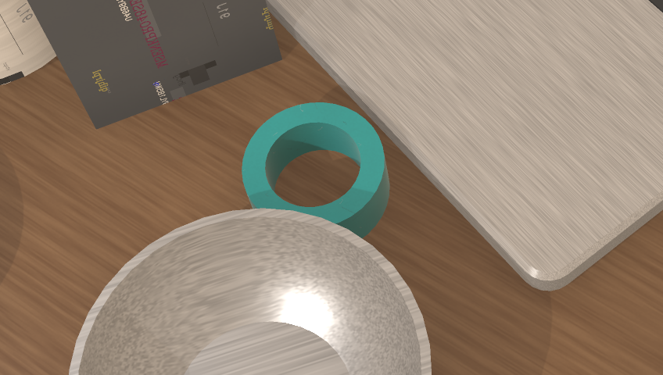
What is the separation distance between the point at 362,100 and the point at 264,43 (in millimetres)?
41

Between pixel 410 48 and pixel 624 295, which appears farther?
pixel 410 48

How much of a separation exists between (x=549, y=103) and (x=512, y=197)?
0.123ft

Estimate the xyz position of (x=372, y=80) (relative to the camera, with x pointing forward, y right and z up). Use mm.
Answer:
(503, 14, 37)

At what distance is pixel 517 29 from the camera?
50.5 centimetres

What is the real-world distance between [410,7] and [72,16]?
12.2 centimetres

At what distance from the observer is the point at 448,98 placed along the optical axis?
49.6cm

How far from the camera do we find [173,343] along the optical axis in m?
0.470

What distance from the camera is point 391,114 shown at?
496 millimetres

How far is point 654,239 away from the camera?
47.5 cm

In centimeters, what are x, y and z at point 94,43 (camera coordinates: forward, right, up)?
(48.0, -7.8, 4.8)

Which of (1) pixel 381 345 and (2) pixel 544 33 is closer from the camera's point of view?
(1) pixel 381 345

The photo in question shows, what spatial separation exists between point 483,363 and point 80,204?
15.2 cm

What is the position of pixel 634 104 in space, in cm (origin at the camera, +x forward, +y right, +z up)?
(48.6, 10.1, 2.8)

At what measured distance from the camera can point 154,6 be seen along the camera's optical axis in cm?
47.5

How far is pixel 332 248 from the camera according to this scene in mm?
458

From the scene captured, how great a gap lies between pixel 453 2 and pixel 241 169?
9.8cm

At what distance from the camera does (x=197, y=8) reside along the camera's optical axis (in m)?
0.484

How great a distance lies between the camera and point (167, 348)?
1.538ft

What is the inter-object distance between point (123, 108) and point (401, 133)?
0.331ft
